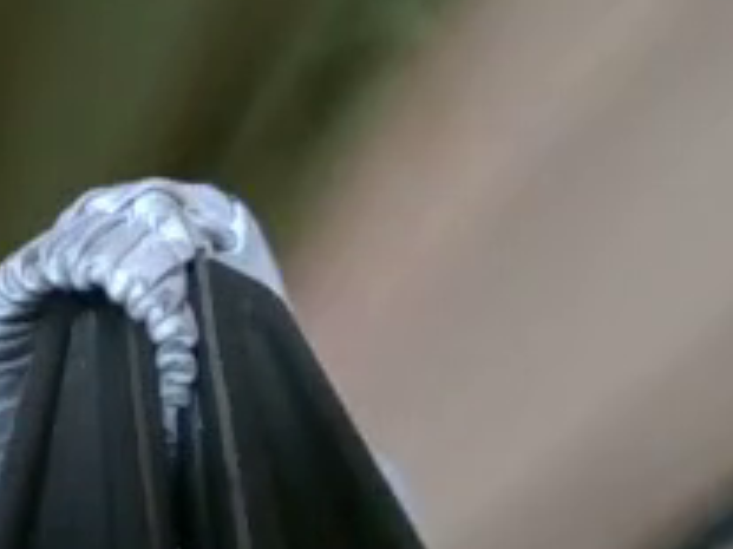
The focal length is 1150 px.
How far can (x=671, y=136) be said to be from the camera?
0.705 meters

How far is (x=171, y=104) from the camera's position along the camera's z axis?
513 mm

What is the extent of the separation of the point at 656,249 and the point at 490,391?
14.8 centimetres

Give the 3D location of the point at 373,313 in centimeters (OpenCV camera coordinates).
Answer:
(0.2, 2.7, 79.5)

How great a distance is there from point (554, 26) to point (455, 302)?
192 mm

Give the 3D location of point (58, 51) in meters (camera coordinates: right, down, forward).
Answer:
(-0.125, -0.092, 0.467)

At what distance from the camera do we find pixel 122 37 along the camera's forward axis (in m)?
0.474

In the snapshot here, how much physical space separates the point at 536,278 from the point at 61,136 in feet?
1.200

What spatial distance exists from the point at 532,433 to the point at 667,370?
0.330 feet

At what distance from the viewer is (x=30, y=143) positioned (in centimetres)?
49.1

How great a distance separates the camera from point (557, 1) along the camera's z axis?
0.668 meters

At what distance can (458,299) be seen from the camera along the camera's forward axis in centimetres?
78.2

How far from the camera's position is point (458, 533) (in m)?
0.902

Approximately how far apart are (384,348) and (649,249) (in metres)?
0.177

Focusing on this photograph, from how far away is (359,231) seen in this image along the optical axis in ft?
2.502

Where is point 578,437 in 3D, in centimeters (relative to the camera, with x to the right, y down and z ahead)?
(13.9, 11.2, 83.4)

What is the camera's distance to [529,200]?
2.414ft
